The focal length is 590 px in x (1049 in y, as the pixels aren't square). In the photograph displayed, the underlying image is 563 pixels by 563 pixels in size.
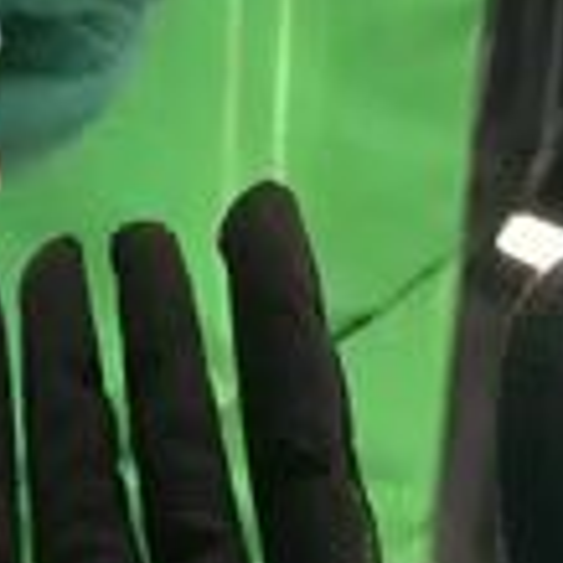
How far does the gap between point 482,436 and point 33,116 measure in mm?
2723

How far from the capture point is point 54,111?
0.842m

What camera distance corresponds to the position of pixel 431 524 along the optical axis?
5.590 ft

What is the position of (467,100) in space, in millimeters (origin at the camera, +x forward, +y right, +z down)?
(1571, 440, -242)

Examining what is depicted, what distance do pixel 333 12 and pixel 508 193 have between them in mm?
1867

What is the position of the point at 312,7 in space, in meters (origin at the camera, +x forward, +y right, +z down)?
(1.451, 0.062, -0.357)

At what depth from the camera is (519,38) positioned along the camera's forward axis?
3.011 m

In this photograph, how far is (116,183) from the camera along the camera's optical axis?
135.0 centimetres

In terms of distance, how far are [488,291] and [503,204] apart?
0.295 metres

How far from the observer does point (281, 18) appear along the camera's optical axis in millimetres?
1438

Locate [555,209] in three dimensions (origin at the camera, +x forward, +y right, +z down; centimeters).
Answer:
(281.2, 115.4, -16.2)

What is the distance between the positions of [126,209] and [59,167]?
0.542 feet

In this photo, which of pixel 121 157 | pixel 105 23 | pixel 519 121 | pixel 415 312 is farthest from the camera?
pixel 519 121

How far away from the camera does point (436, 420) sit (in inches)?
65.29

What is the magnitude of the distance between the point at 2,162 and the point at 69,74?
13.3 cm

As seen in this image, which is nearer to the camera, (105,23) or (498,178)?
(105,23)

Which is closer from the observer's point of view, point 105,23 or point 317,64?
point 105,23

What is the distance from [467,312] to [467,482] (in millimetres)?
553

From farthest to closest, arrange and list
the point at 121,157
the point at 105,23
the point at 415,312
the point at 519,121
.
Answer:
the point at 519,121, the point at 415,312, the point at 121,157, the point at 105,23

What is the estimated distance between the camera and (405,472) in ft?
5.424

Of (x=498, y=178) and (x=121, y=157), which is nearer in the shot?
(x=121, y=157)

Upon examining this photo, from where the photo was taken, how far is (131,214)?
53.63 inches

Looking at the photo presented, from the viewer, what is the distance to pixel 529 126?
9.677 feet
